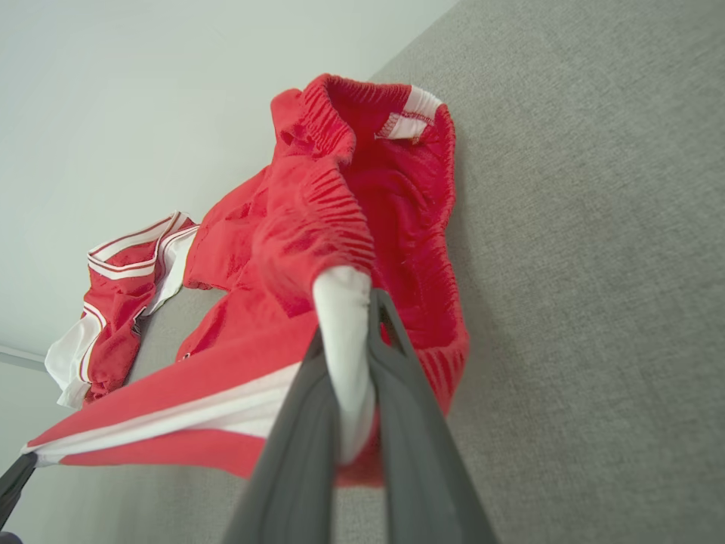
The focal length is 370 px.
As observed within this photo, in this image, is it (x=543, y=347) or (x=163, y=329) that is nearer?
(x=543, y=347)

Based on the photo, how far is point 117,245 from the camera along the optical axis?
1.493ft

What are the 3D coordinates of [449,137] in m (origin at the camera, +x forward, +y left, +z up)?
(0.194, -0.045, 0.070)

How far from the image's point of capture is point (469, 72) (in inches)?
9.35

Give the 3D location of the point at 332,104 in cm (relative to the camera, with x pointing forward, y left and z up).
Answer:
(17.0, 1.4, 7.7)

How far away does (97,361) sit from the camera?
402 mm

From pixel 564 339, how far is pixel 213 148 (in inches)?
22.89

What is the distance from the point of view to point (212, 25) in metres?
0.44

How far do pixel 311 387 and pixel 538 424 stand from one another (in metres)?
0.10

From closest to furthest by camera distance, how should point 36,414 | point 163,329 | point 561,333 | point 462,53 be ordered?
point 561,333
point 462,53
point 163,329
point 36,414

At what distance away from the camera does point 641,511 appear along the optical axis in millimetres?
111

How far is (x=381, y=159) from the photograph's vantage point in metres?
0.20

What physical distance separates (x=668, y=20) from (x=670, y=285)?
0.13 metres

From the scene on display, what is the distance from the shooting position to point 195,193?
25.45 inches

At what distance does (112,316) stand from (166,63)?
337mm

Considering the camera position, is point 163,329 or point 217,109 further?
point 217,109

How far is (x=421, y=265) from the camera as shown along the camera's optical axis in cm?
17.4

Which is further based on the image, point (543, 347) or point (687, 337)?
point (543, 347)

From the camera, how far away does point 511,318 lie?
0.15m

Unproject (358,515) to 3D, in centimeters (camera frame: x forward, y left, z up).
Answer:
(16.7, 0.2, -11.0)

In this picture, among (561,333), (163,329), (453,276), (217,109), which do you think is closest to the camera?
(561,333)

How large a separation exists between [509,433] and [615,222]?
0.292ft

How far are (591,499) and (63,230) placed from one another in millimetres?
875
